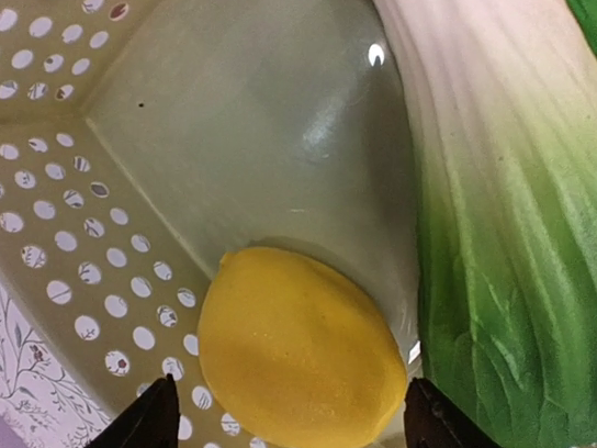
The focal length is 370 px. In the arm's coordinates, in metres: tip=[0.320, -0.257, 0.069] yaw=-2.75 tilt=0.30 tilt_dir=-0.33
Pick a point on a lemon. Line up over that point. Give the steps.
Lemon: at (300, 351)
Spot straight below the gripper: (299, 376)
Offset right in the image ~ -0.001 m
Offset up in the image ~ 0.008 m
Image right, in the arm's axes = (cos(yaw), sin(yaw)) = (cos(-2.75), sin(-2.75)) = (-0.924, -0.382)
Image up, in the arm's axes = (-sin(yaw), cos(yaw)) = (0.382, -0.924)
Move = offset right * image right + offset up * image up = -0.001 * (-0.924, -0.382) + 0.008 * (0.382, -0.924) = (0.004, -0.007) m
Goal = tip + move = (0.320, -0.257) + (0.004, -0.007) = (0.324, -0.264) m
Length of the move = sqrt(0.004**2 + (-0.007)**2) = 0.008 m
Lined up before the move (within 0.02 m)? 0.008 < 0.02, so yes
